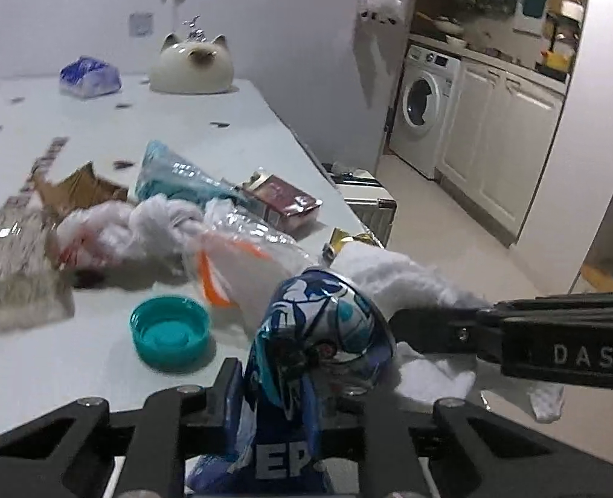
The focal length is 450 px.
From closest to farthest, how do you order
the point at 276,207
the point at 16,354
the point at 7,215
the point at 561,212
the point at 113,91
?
the point at 16,354 < the point at 7,215 < the point at 276,207 < the point at 113,91 < the point at 561,212

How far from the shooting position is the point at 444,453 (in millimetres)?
85

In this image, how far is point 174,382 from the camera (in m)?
0.246

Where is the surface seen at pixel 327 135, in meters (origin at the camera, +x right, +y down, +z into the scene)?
(0.060, -0.309, 1.199)

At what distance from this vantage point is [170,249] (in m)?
0.318

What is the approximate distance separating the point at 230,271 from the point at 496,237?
2344 mm

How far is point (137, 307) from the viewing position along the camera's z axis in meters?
0.271

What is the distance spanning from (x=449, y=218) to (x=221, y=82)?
6.157 ft

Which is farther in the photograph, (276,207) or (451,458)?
(276,207)

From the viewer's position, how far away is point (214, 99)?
83.5 cm

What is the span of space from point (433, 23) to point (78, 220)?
3233 mm

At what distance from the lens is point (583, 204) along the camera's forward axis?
1694mm

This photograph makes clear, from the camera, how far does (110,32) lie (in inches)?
35.73

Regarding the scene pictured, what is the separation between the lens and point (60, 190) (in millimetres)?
346

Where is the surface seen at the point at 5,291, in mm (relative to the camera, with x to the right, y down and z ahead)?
(-203, 27, 255)

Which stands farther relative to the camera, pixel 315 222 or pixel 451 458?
pixel 315 222

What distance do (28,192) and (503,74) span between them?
2.382 meters

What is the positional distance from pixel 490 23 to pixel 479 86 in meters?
0.916

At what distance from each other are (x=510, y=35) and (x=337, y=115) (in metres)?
2.287

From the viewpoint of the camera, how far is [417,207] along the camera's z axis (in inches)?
99.31

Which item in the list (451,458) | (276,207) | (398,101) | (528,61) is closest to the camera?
(451,458)

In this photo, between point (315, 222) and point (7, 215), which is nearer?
point (7, 215)

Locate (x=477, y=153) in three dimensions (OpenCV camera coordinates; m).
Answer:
(0.990, -0.554, 2.434)
